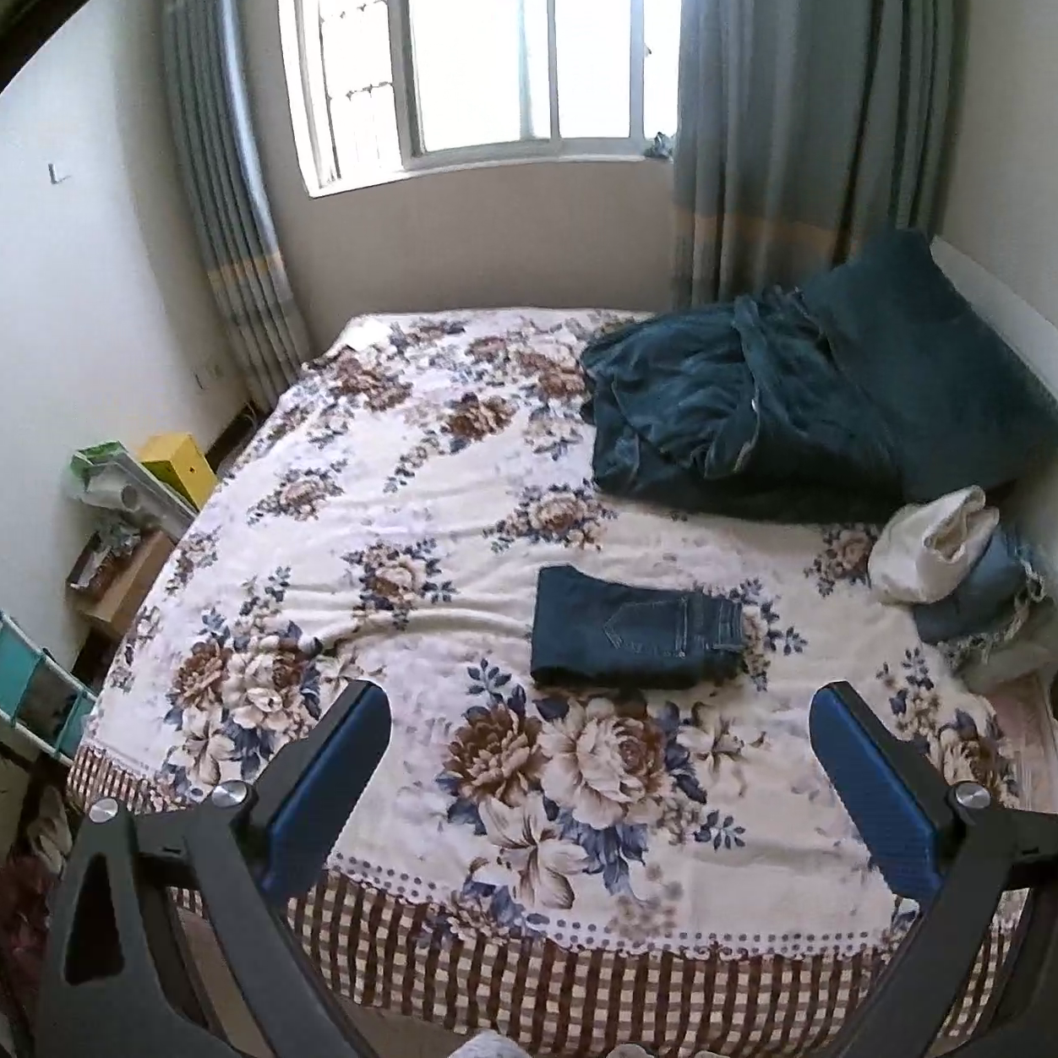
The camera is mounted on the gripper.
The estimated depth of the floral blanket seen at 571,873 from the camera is 56 cm.
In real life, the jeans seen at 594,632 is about 32 cm long.
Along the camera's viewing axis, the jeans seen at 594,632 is 78 cm out.
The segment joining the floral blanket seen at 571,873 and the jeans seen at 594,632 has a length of 36 cm.
